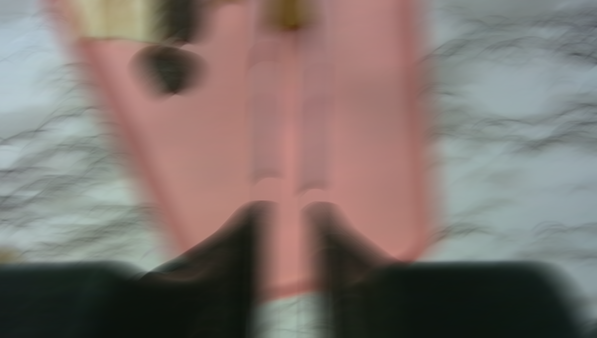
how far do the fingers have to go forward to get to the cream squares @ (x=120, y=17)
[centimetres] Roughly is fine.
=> about 11 centimetres
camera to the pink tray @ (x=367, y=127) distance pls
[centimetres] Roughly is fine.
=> about 23 centimetres
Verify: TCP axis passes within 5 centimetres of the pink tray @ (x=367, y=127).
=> no
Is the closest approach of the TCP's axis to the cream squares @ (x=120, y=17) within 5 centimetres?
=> no
